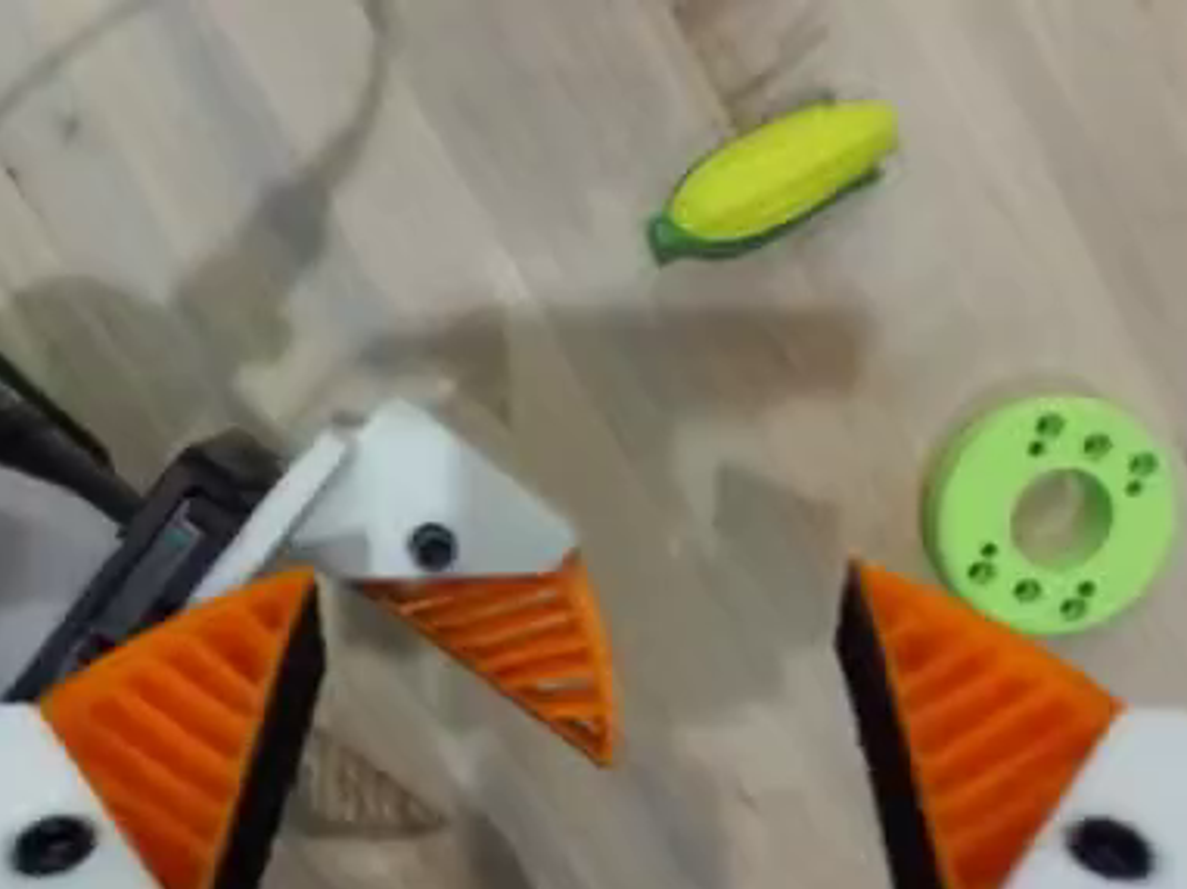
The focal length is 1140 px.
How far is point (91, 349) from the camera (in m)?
0.413
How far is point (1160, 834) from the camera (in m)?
0.113
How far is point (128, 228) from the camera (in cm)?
40.5
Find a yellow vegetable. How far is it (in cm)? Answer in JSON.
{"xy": [778, 172], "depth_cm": 37.8}
